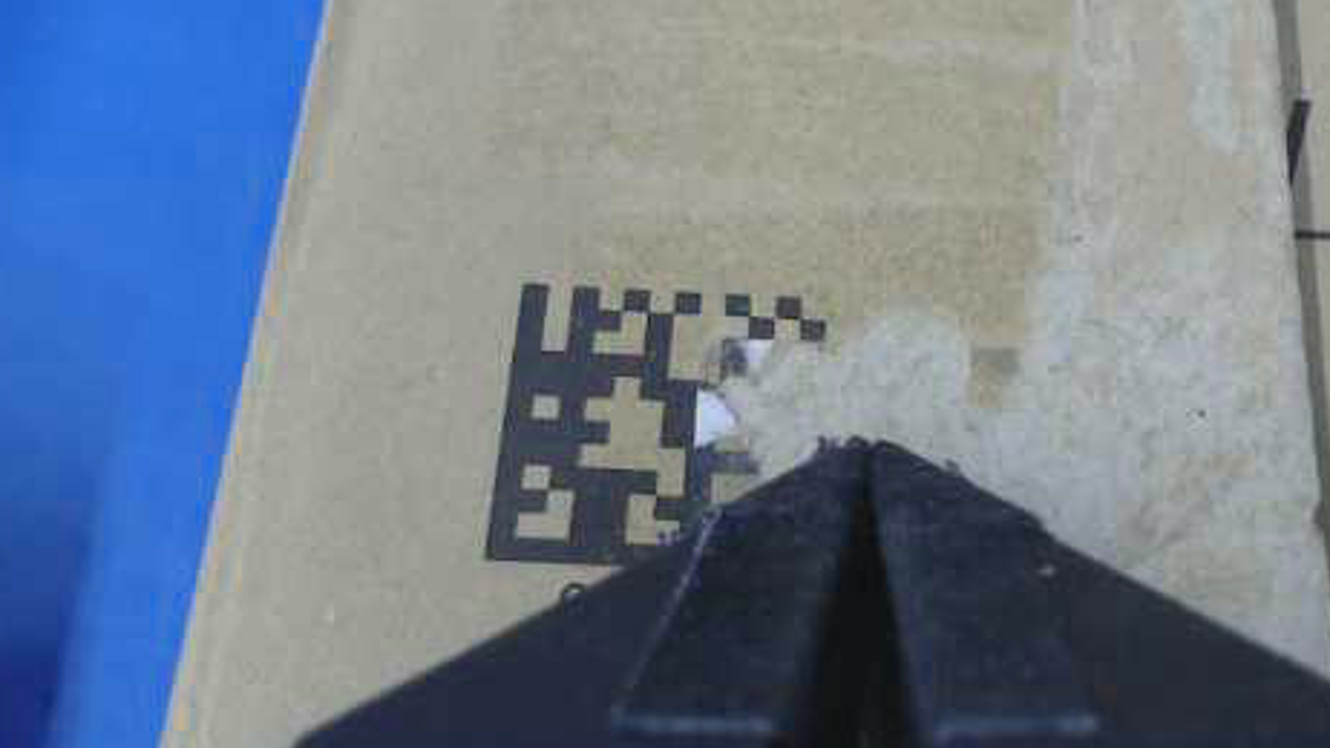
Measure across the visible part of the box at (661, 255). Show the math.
True span ≈ 8.8 cm
Edge pixels: (266, 294), (1286, 194)
Span in the image = √((1286 − 266)² + (294 − 194)²) = 1025 px
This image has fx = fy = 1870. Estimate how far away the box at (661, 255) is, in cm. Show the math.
Distance = focal length × true span ÷ span in the image = 1870 × 8.8 ÷ 1025 = 16.1 cm
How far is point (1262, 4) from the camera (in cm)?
17.3
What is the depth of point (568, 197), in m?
0.160
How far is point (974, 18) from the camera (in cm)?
17.1
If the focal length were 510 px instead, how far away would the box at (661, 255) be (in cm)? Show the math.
Distance = focal length × true span ÷ span in the image = 510 × 8.8 ÷ 1025 = 4.4 cm
